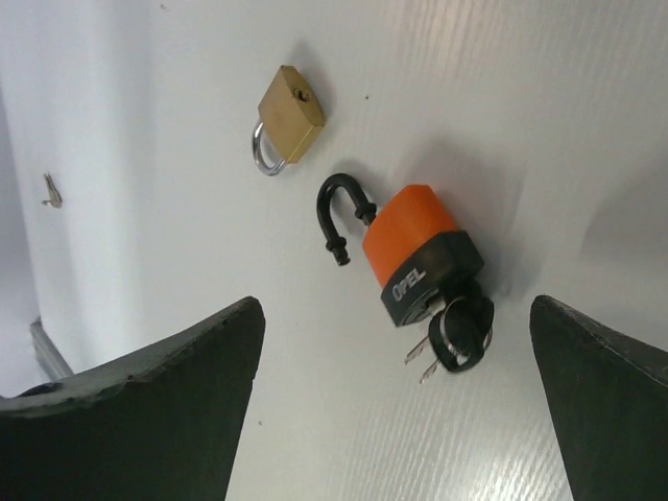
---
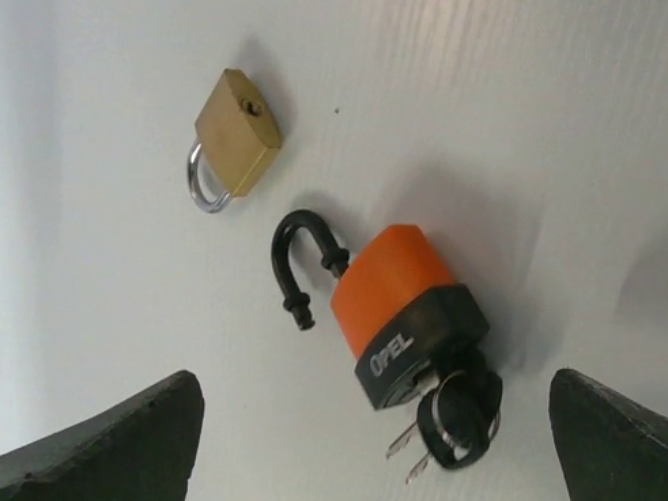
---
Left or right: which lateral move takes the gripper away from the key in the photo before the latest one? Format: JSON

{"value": "left"}

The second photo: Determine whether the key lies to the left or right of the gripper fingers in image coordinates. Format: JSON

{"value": "right"}

